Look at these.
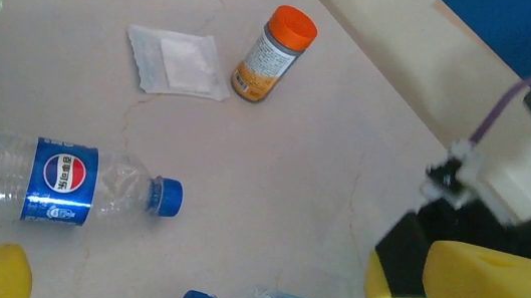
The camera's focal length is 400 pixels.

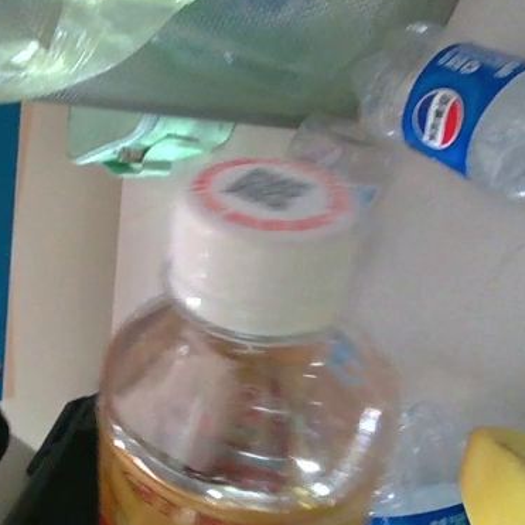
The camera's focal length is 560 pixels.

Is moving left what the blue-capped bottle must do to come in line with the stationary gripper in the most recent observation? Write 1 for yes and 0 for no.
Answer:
1
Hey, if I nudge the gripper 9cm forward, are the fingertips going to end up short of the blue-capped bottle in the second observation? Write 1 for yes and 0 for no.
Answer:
1
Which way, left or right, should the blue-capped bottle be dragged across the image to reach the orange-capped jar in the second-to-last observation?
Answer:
Right.
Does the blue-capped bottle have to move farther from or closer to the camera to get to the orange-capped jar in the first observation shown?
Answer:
Farther.
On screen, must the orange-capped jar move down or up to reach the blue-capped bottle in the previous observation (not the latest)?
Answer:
Down.
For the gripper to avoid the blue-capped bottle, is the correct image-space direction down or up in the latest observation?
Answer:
Down.
